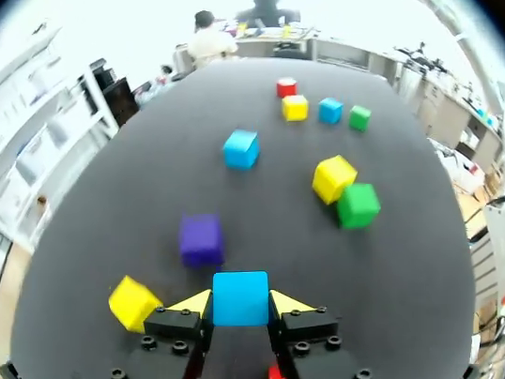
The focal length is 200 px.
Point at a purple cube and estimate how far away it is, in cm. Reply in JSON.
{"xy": [200, 234], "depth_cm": 15.5}
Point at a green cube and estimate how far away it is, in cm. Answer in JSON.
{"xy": [359, 206], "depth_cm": 15.1}
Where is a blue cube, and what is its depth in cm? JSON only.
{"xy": [240, 293], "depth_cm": 10.5}
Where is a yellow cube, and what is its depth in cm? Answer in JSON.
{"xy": [334, 174], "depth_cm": 17.2}
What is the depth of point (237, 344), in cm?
13.2
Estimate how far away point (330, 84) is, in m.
0.375
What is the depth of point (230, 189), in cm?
21.6
